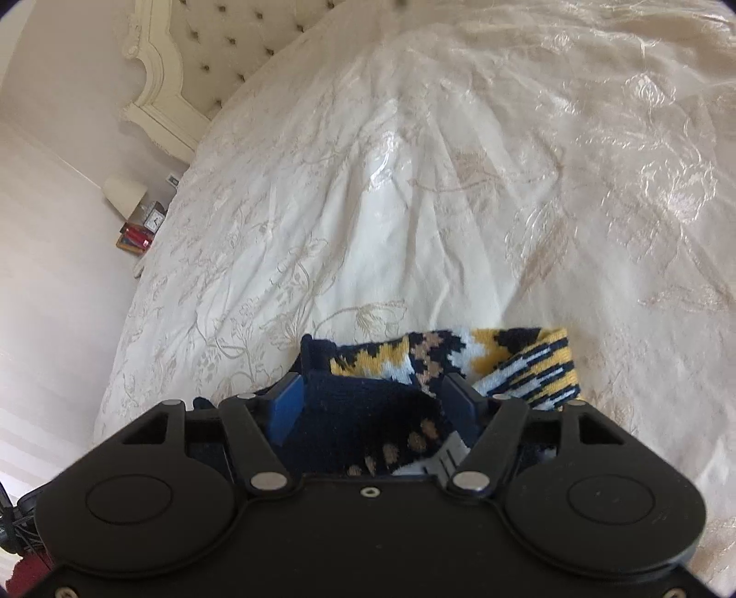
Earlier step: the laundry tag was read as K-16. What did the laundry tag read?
It read K-16.
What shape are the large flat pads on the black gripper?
The large pads on the gripper are round.
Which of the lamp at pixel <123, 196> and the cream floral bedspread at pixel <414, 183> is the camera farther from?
The lamp is the more distant one.
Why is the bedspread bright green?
The bedspread isn't green; it is cream.
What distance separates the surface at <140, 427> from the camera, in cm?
Depth: 7.2 cm.
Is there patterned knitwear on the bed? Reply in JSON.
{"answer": "yes"}
